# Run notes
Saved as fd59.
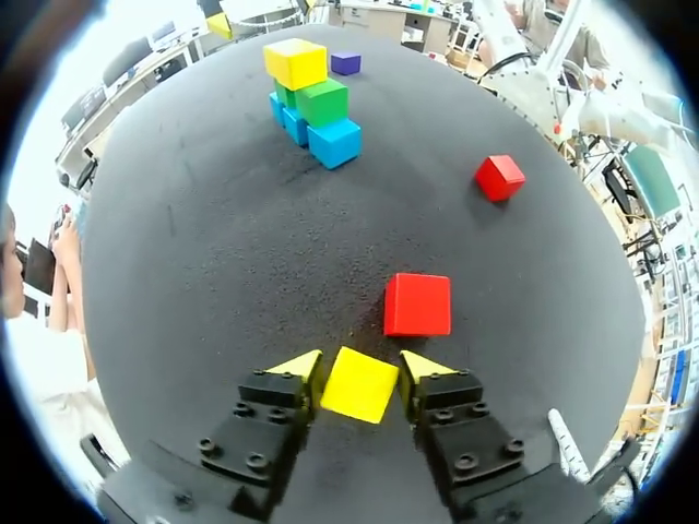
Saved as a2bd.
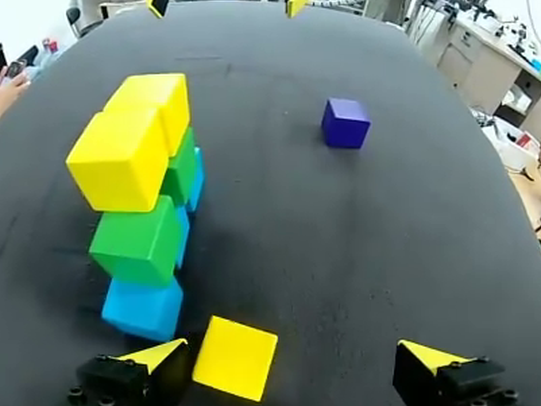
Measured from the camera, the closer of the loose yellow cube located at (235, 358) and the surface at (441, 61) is the loose yellow cube located at (235, 358).
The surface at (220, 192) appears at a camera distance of 7.6 inches.
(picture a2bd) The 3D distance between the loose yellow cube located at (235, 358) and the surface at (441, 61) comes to 89.3 inches.
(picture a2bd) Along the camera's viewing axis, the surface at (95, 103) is 10.1 inches out.
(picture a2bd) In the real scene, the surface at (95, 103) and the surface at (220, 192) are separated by 8.0 inches, point to point.
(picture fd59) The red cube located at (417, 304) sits 4.4 inches from the camera.
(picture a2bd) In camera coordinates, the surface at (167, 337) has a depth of 4.8 inches.
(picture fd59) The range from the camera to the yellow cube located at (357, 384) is 3.8 inches.
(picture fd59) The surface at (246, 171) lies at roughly 6.7 inches from the camera.
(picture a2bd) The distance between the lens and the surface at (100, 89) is 10.9 inches.
